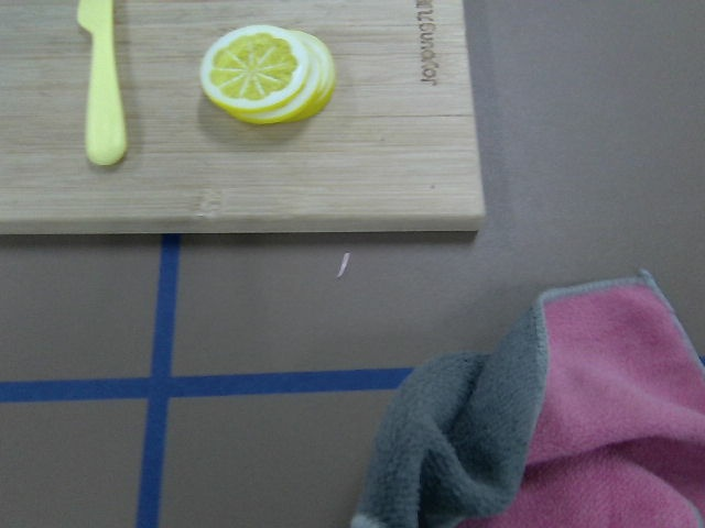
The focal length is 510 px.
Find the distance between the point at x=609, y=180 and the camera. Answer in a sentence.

The point at x=609, y=180 lies at roughly 28.3 centimetres from the camera.

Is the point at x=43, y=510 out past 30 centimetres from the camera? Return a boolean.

False

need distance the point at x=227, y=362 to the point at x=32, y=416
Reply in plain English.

Straight-line distance, the point at x=227, y=362 to the point at x=32, y=416: 9.6 centimetres.

